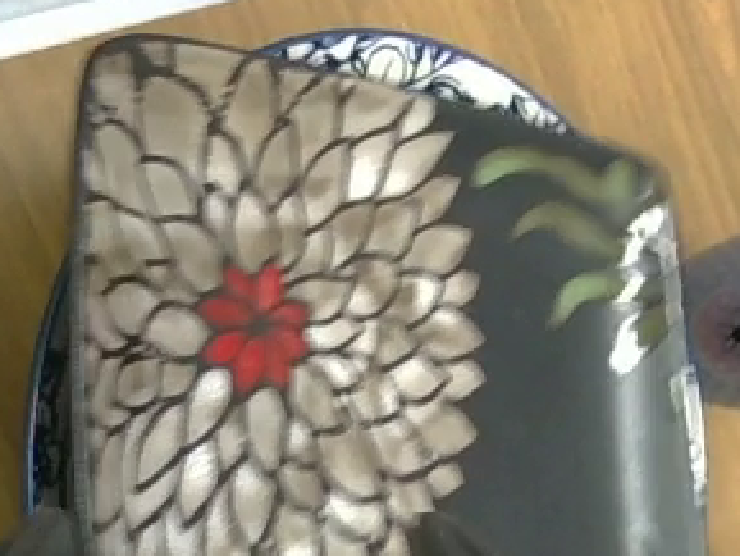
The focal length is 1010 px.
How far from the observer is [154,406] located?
182 mm

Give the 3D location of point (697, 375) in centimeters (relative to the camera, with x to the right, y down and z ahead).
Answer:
(11.0, 3.3, 34.5)

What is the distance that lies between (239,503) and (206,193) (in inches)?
2.36

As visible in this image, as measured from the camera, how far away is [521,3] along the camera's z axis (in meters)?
0.358

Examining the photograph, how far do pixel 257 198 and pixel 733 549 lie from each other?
27.5 cm

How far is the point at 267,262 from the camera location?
0.199m

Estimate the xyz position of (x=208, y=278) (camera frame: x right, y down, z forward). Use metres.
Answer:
(-0.031, 0.000, 0.192)

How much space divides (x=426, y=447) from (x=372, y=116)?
0.070 meters

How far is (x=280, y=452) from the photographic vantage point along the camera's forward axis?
193 mm

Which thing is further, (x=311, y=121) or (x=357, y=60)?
(x=357, y=60)

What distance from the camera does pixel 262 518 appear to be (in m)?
0.188

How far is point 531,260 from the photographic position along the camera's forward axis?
23.1 cm

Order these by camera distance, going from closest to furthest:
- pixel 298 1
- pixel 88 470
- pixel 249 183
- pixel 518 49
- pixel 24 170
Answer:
pixel 88 470
pixel 249 183
pixel 24 170
pixel 298 1
pixel 518 49

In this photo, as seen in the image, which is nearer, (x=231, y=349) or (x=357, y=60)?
(x=231, y=349)

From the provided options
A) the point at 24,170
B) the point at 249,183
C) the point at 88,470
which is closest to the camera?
the point at 88,470

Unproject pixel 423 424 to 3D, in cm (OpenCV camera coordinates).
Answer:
(1.1, 3.1, 21.1)

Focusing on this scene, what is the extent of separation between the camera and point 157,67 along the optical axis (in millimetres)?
195

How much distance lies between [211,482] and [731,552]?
27.3 centimetres

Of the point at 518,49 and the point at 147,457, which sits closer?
the point at 147,457

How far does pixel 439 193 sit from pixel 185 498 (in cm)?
8.6

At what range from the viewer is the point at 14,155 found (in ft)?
0.814

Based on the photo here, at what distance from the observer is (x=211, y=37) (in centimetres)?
28.7

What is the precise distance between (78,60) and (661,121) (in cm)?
22.4
